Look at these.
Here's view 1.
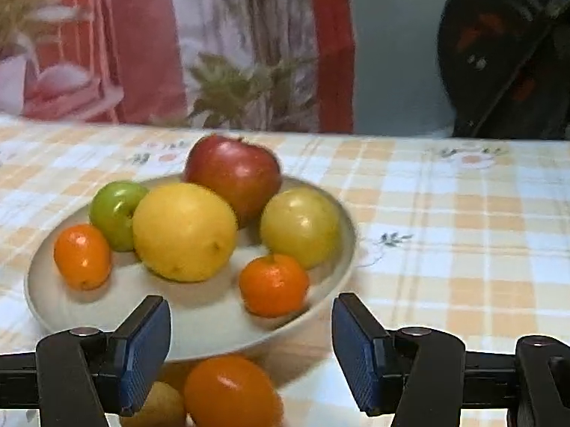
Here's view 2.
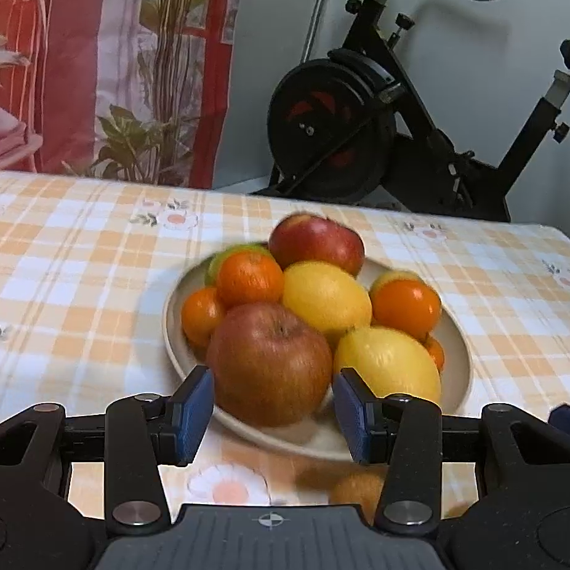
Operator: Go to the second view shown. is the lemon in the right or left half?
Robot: right
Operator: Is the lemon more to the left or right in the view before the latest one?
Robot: left
